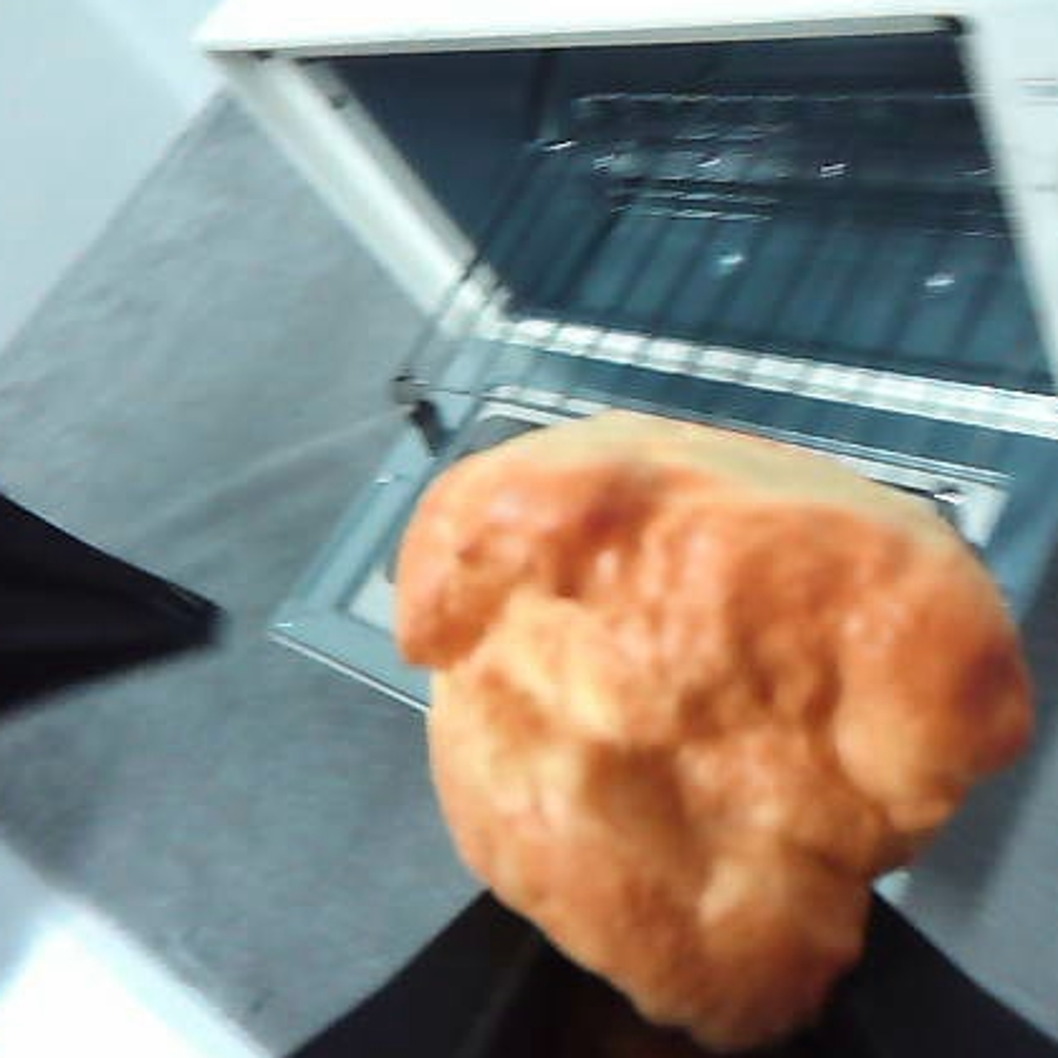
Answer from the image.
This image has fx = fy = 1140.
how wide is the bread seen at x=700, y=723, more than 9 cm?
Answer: no
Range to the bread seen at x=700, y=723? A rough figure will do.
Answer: 8 cm
